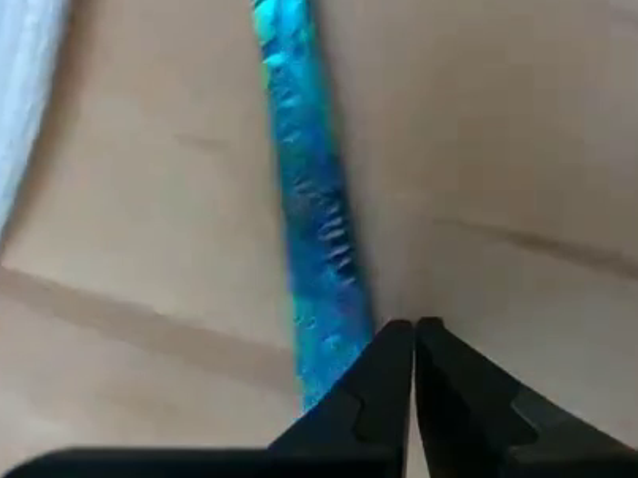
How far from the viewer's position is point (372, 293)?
101 millimetres

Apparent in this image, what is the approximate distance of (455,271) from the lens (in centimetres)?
9.4

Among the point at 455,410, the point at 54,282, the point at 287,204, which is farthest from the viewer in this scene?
the point at 54,282

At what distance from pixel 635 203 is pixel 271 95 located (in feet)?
0.211

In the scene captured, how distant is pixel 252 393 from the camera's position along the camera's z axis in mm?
118

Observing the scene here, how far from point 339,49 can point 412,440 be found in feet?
0.255

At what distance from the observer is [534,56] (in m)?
0.077

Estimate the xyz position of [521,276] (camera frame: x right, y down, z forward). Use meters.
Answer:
(0.037, 0.007, 0.090)

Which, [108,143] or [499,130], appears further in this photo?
[108,143]

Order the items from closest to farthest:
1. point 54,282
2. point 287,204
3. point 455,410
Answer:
point 455,410 → point 287,204 → point 54,282

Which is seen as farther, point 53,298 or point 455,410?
point 53,298

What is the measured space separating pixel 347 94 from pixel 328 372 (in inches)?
2.24

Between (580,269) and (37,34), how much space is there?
0.345 ft

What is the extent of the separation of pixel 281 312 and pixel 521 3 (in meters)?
0.071

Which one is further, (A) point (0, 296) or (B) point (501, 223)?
(A) point (0, 296)

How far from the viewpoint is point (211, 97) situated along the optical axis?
9.4 centimetres

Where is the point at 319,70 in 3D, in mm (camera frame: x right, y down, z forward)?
(0, -29, 88)

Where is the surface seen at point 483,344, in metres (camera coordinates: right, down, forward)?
(0.032, 0.021, 0.098)

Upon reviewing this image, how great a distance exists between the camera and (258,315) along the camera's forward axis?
10.9cm

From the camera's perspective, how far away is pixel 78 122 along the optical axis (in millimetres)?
103

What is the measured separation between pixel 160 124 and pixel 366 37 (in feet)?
0.137

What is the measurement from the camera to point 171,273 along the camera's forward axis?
0.363 ft

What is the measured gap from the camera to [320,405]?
67mm
